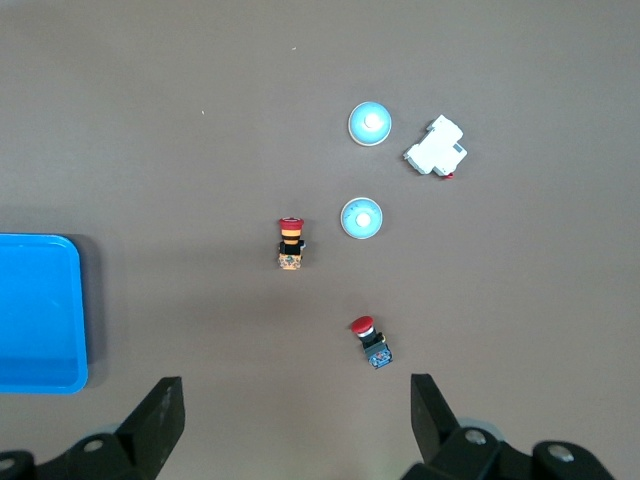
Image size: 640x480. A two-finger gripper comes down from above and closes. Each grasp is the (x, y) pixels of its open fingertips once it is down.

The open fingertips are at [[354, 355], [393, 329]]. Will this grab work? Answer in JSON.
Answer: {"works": true}

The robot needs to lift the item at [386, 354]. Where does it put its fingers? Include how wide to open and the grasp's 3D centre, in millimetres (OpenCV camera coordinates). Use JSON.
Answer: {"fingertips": [[357, 347], [388, 331]], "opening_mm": 57, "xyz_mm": [82, 158, 626]}

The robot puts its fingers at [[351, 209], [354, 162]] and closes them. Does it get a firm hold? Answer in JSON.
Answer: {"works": false, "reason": "finger_hits_object"}

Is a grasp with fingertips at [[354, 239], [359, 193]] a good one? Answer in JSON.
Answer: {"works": true}

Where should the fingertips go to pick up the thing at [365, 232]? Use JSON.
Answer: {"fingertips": [[342, 235], [379, 198]]}

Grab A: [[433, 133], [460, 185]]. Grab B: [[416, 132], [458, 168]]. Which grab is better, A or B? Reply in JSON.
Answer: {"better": "B", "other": "finger_hits_object"}

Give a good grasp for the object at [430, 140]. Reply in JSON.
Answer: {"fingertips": [[416, 133], [457, 171]]}

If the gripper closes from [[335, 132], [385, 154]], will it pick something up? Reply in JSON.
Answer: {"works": false, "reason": "slips"}

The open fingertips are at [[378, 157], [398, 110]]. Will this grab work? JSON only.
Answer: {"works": false, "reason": "slips"}

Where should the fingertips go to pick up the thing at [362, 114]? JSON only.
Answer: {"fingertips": [[346, 110], [391, 140]]}

